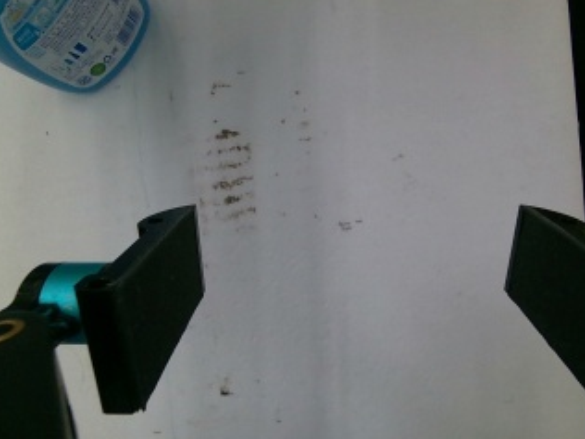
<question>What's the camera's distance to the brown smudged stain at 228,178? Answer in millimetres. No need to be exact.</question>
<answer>284</answer>
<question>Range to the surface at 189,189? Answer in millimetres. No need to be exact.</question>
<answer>288</answer>
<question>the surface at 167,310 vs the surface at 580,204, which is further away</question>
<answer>surface at 580,204</answer>
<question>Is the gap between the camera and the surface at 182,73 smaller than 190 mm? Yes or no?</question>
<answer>No.</answer>
